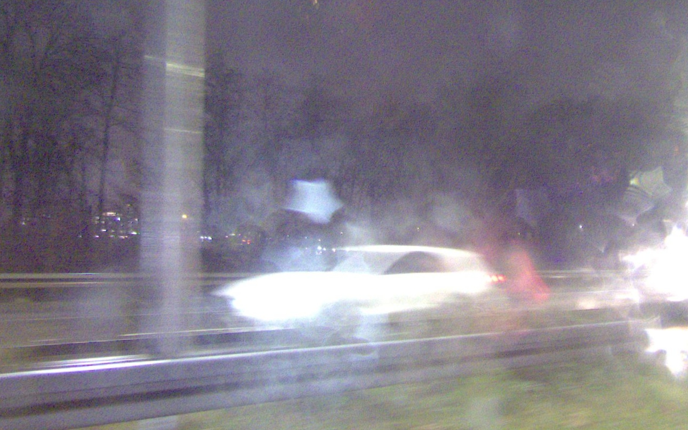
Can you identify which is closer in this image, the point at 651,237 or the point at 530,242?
the point at 651,237

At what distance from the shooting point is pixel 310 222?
2024 cm

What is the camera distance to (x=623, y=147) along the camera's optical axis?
3104cm

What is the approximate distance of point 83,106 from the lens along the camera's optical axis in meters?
36.7

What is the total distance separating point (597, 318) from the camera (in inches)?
186

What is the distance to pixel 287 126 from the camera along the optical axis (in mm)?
34781

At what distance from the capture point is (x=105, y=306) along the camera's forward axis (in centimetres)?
1221

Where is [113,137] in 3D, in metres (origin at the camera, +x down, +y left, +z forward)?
(-4.74, 14.79, 36.67)

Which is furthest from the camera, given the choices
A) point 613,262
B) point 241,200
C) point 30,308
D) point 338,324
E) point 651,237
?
point 651,237

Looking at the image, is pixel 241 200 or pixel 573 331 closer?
pixel 573 331

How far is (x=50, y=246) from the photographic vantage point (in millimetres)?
15165

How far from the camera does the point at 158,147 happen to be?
10.2ft

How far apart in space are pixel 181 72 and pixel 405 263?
290 inches

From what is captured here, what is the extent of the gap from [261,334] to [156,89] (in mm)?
5823

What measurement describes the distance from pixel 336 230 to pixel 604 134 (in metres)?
22.6

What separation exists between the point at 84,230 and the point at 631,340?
593 inches

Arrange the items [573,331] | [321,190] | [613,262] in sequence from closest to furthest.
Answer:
1. [573,331]
2. [321,190]
3. [613,262]

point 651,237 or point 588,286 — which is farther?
point 651,237

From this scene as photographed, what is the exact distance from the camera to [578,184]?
111 ft

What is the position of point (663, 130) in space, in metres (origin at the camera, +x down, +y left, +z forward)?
(-4.80, -18.79, 29.52)

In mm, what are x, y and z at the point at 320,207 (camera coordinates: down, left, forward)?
(-255, 879, 21455)

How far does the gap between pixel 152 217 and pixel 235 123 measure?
1671 inches

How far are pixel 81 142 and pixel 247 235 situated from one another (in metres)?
24.2
